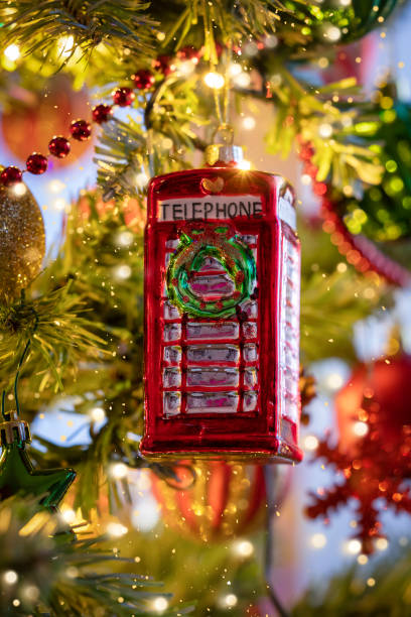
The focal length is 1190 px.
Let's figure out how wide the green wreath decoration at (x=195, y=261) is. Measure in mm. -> 32 millimetres
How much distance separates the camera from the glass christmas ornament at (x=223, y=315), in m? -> 0.437 metres
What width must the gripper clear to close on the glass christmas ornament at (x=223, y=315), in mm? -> 56 millimetres
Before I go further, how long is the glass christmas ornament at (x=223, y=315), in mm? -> 113 millimetres
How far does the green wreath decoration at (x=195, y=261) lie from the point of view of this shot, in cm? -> 43.7 centimetres
